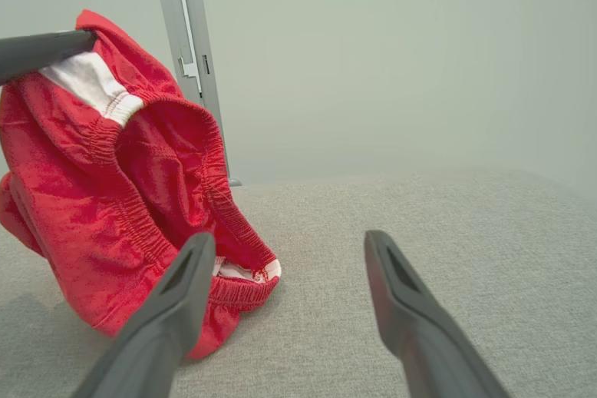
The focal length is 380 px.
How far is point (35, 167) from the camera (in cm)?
22.3
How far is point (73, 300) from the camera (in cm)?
22.5
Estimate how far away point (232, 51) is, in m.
0.731
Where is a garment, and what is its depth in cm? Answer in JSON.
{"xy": [113, 186], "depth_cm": 22.8}
